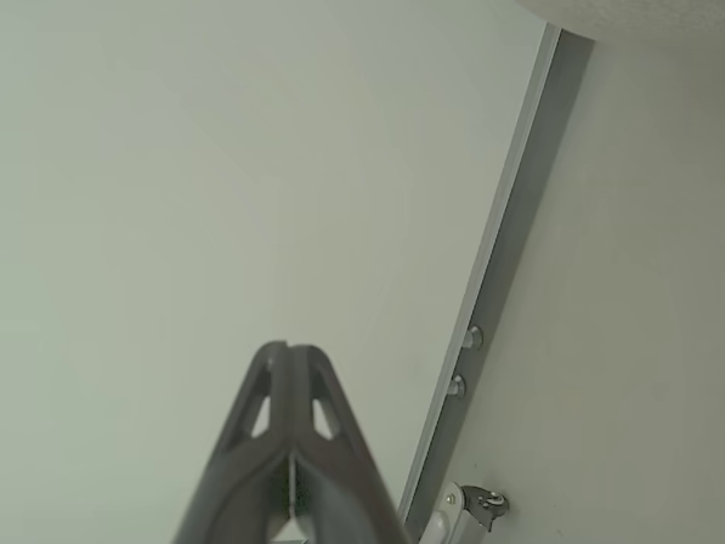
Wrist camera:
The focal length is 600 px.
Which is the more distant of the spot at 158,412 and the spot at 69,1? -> the spot at 158,412
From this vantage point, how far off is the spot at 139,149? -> 64.5 centimetres
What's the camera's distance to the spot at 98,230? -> 66.8 centimetres
